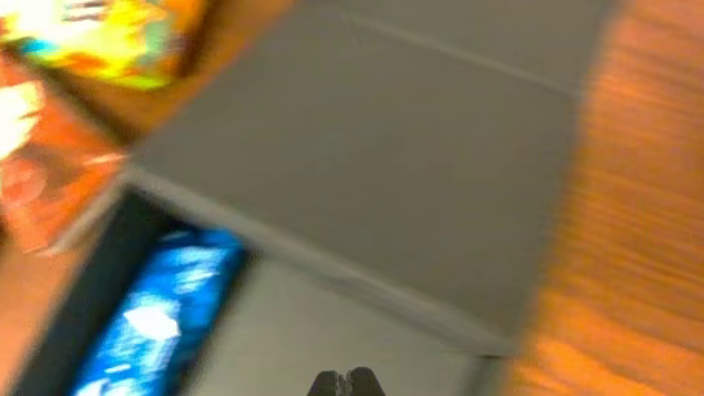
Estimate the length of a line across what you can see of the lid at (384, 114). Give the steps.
True span ≈ 19.2 cm
Edges: (237, 60), (563, 180)
Span in pixels = √((563 − 237)² + (180 − 60)²) = 347 px
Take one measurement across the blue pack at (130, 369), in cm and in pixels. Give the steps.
True span ≈ 4.5 cm
Edges: (93, 349), (170, 391)
Span in pixels = √((170 − 93)² + (391 − 349)²) = 88 px
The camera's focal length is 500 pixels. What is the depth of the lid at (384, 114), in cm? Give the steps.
Distance from the camera = focal length × true span / span in pixels = 500 × 19.2 / 347 = 27.7 cm
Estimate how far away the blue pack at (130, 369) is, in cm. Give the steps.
Distance from the camera = focal length × true span / span in pixels = 500 × 4.5 / 88 = 25.6 cm
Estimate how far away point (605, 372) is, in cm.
26.5
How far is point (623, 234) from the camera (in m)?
0.281
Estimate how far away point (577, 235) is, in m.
0.284
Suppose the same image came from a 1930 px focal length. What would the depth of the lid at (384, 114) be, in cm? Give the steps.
Distance from the camera = focal length × true span / span in pixels = 1930 × 19.2 / 347 = 106.8 cm
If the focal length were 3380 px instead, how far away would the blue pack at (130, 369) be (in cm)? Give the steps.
Distance from the camera = focal length × true span / span in pixels = 3380 × 4.5 / 88 = 172.8 cm
